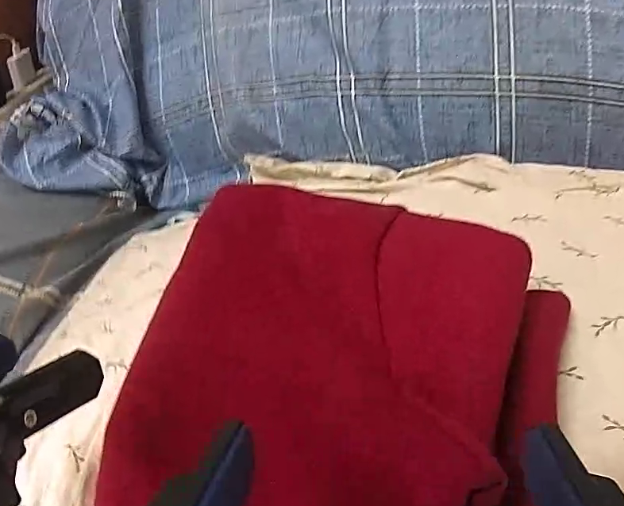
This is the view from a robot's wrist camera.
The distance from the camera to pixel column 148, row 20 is 21 in.
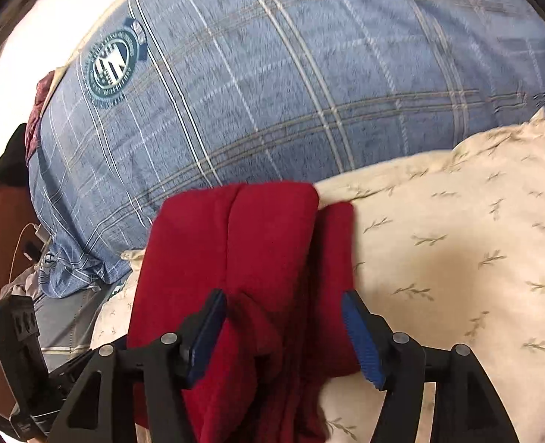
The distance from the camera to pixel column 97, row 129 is 11 in.
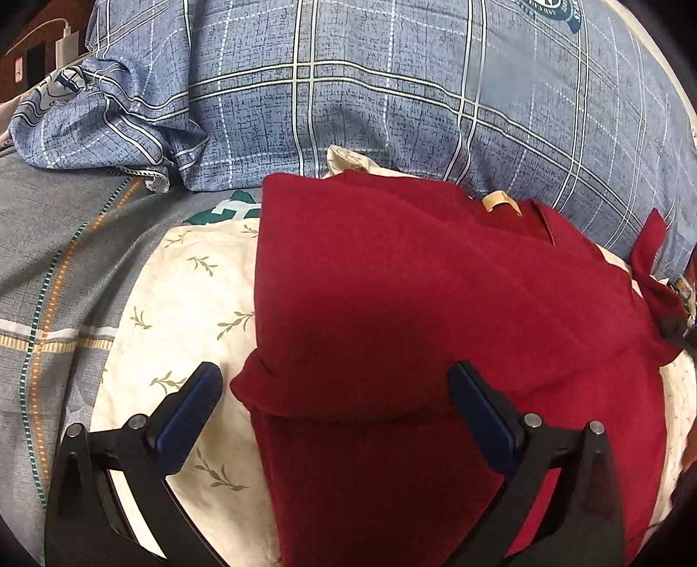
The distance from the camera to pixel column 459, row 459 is 3 in.
